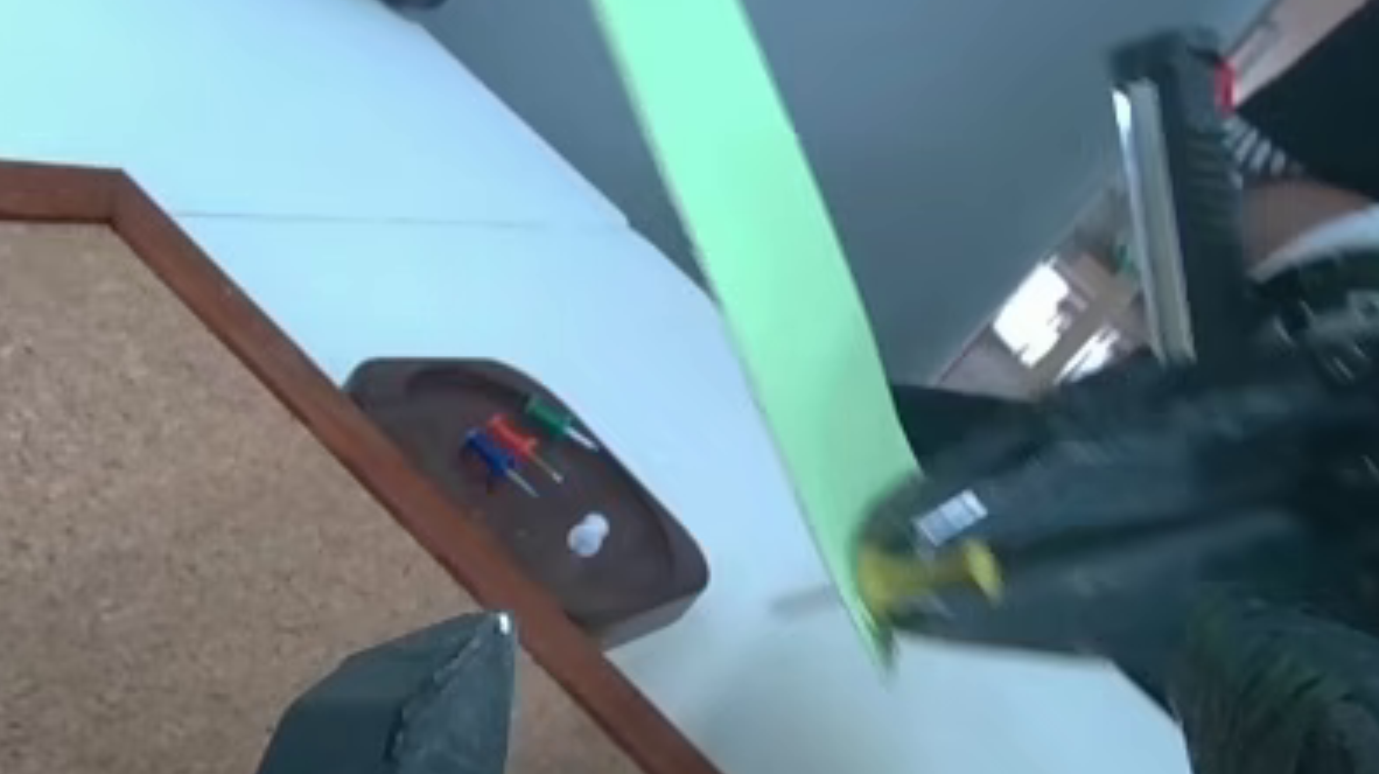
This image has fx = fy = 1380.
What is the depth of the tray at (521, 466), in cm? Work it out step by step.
Actual span ≈ 10.0 cm
Edge pixels: (414, 359), (674, 619)
Apparent span = √((674 − 414)² + (619 − 359)²) = 368 px
Depth = focal length × actual span / apparent span = 1380 × 10.0 / 368 = 37.5 cm
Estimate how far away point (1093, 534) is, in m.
0.14
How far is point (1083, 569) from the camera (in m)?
0.14
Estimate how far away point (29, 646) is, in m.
0.20
